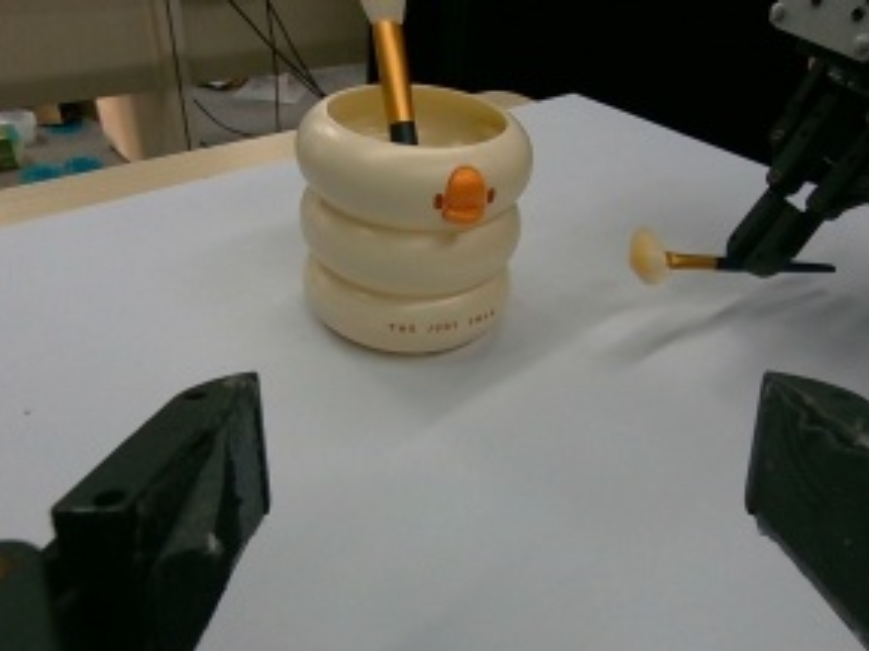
- closest between the cup @ x=410, y=207 and the makeup brush @ x=392, y=68: The cup.
- required jaw opening for the cup @ x=410, y=207: 4 inches.
- direct distance the makeup brush @ x=392, y=68–the cup @ x=410, y=207: 3 inches.
